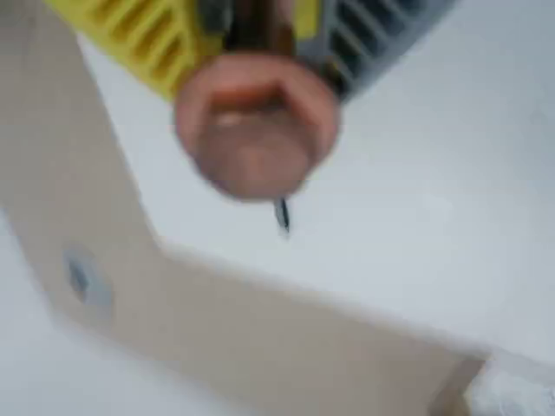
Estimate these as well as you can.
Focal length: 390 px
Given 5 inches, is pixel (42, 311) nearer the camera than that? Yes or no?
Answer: no
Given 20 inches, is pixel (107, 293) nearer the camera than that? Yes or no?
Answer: yes
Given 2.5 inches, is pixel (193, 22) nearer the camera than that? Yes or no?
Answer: no
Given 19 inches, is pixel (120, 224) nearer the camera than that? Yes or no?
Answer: yes
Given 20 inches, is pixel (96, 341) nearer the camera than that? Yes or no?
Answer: yes
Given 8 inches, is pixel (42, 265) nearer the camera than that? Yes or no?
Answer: no
